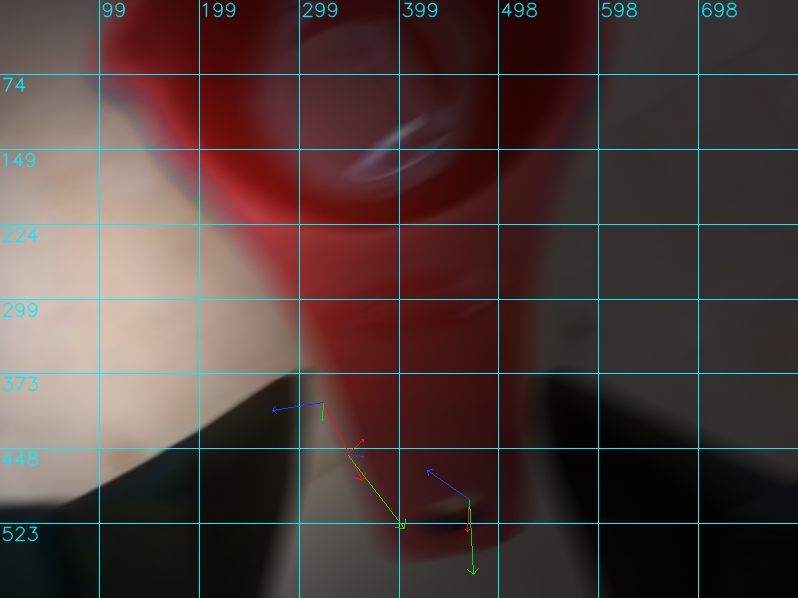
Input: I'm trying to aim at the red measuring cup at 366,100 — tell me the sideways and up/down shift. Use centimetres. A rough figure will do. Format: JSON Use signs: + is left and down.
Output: {"left_cm": 1, "down_cm": -6}
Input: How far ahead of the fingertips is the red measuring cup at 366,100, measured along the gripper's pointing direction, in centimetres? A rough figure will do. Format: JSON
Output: {"answer_cm": 3}
